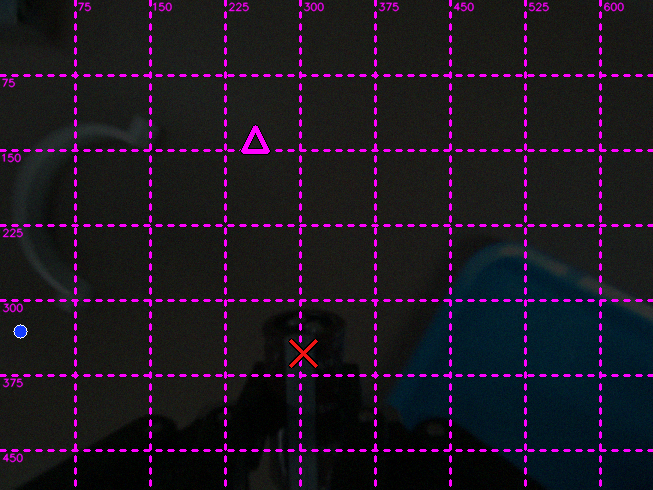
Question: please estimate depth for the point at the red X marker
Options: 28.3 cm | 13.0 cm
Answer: 13.0 cm

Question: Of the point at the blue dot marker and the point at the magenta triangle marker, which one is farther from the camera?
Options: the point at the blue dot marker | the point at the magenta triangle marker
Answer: the point at the blue dot marker

